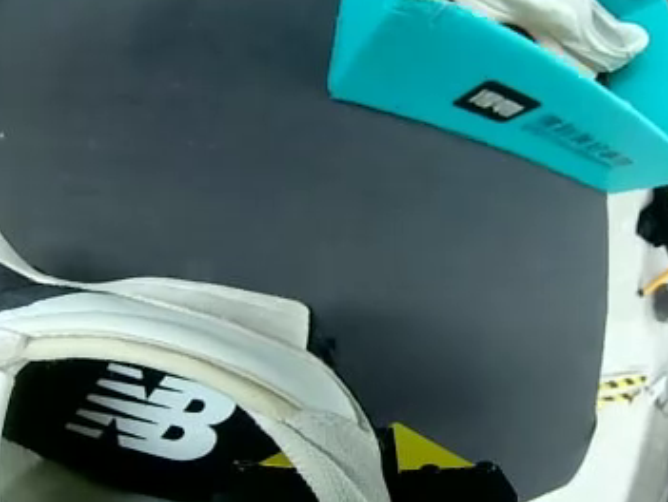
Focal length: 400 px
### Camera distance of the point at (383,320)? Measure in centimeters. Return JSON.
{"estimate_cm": 33.6}

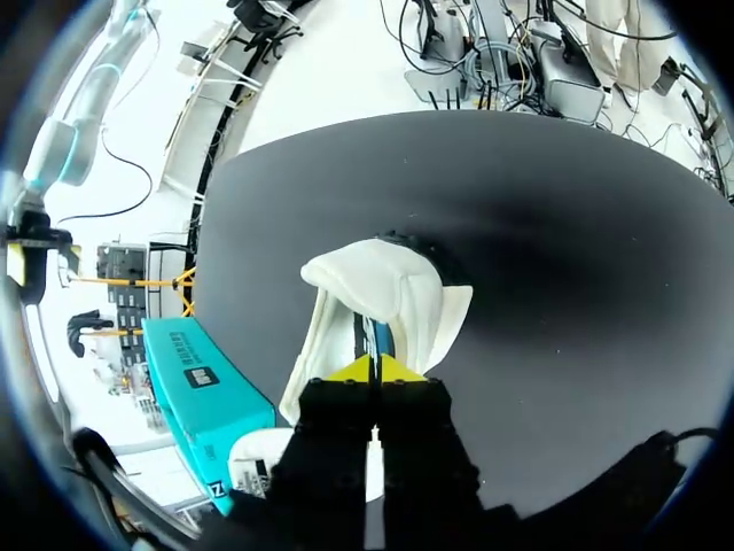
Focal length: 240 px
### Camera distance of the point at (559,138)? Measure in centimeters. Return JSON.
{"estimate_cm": 14.1}

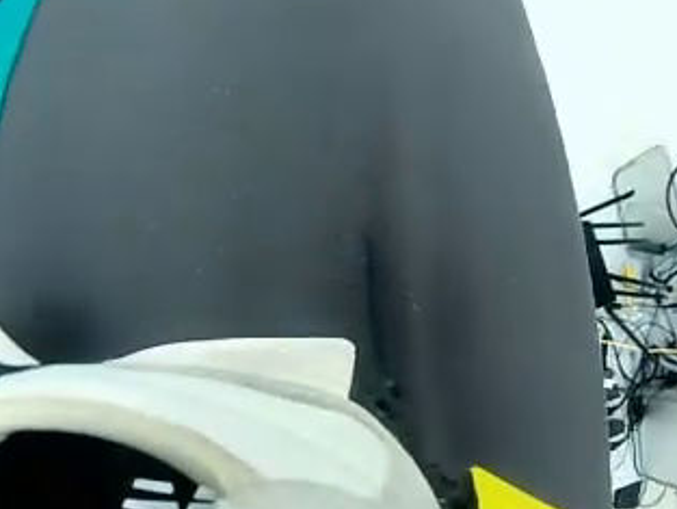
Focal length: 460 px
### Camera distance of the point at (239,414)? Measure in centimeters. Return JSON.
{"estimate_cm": 8.1}

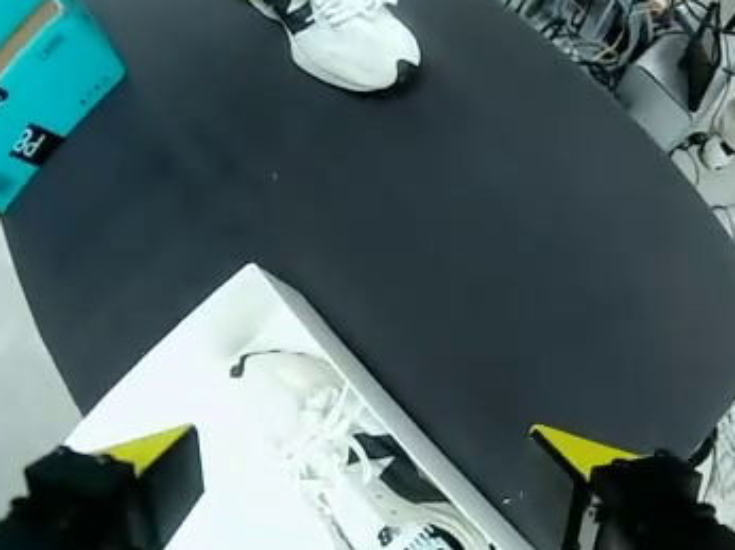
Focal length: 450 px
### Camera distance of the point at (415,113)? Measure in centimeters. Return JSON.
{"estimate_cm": 44.6}

